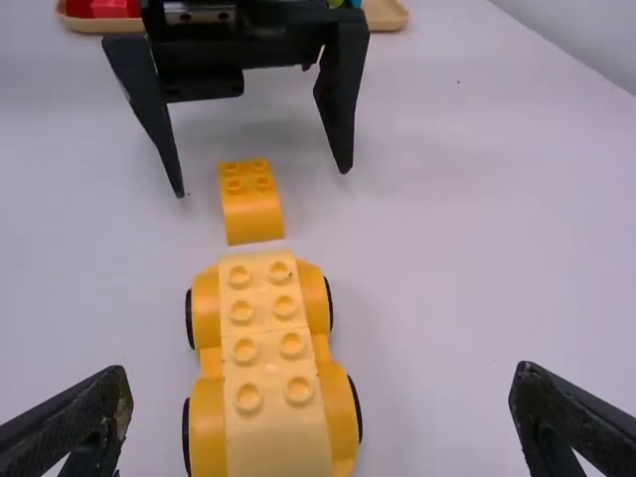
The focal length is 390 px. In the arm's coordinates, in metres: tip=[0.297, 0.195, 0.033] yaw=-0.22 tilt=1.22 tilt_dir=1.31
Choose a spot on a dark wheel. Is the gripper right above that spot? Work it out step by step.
Dark wheel: at (356, 401)
Going straight down, the gripper lands at: (311, 431)
Gap right in the image ~ 0.017 m
Gap up in the image ~ 0.015 m
Image right, in the arm's axes = (cos(yaw), sin(yaw)) = (cos(-0.22), sin(-0.22)) = (0.976, -0.218)
Image up, in the arm's axes = (-sin(yaw), cos(yaw)) = (0.218, 0.976)
Move = gap right * image right + gap up * image up = 0.017 * (0.976, -0.218) + 0.015 * (0.218, 0.976) = (0.020, 0.011) m
Target = tip + move = (0.297, 0.195) + (0.020, 0.011) = (0.317, 0.206) m
Distance to move = sqrt(0.020**2 + 0.011**2) = 0.023 m
Lined up (within 0.02 m)? 0.023 >= 0.02, so no
